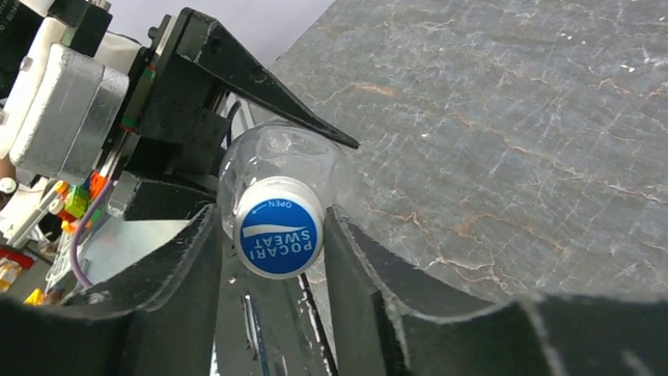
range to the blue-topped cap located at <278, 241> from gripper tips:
1.5 cm
